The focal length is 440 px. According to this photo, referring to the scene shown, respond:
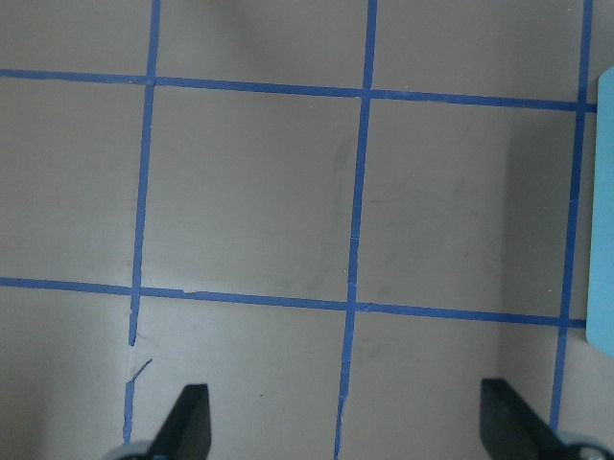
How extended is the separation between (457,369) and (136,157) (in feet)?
1.432

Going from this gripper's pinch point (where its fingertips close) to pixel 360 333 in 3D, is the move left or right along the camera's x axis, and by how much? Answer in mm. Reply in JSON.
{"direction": "right", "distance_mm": 43}

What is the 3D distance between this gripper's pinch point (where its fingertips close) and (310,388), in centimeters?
37.0

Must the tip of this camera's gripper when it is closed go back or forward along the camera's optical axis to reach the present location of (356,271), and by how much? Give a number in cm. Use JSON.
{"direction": "forward", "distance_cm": 34.3}

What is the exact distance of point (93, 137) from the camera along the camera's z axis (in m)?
0.505

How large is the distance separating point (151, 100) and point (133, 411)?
0.360 meters

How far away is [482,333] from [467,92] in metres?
0.272

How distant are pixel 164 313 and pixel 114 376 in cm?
9.5

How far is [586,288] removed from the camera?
49.5 centimetres

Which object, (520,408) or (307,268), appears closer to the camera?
(520,408)

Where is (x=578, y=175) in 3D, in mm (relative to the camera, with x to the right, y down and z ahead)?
(296, -57, 491)

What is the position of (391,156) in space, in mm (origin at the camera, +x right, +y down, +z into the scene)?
(89, -79, 497)

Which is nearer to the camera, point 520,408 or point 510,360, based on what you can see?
point 520,408

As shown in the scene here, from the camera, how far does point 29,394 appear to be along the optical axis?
517 mm

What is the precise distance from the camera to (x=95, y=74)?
1.650 feet

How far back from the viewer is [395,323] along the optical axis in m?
0.503

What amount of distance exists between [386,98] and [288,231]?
18.5cm

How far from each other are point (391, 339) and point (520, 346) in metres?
0.145

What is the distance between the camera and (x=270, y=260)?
1.655 feet

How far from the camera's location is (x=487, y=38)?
1.606 ft

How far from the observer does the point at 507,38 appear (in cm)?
48.9

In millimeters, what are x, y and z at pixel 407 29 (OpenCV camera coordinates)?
(105, -220, 492)

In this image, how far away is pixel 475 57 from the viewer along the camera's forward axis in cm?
49.1

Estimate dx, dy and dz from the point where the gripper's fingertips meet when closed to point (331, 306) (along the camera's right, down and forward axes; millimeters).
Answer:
(10, 30, 344)
